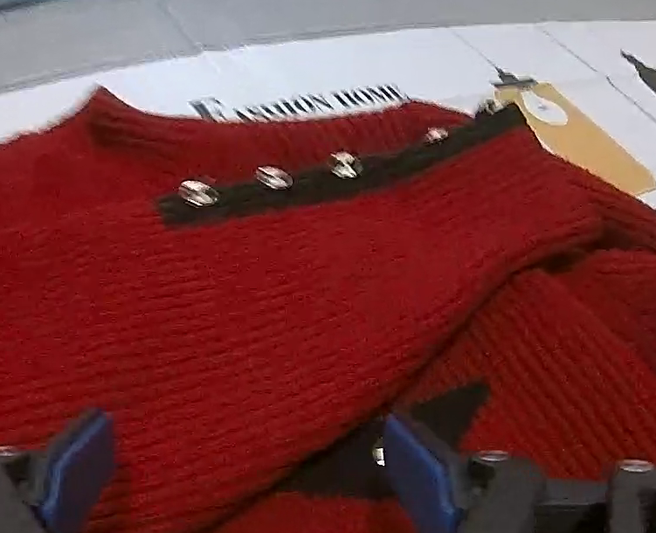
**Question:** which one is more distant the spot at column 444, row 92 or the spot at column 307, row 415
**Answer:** spot at column 444, row 92

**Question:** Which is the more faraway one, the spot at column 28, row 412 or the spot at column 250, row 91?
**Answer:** spot at column 250, row 91

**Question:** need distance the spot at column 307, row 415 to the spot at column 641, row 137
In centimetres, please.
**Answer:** 32.9

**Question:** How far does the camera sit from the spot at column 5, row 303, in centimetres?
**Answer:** 18.0

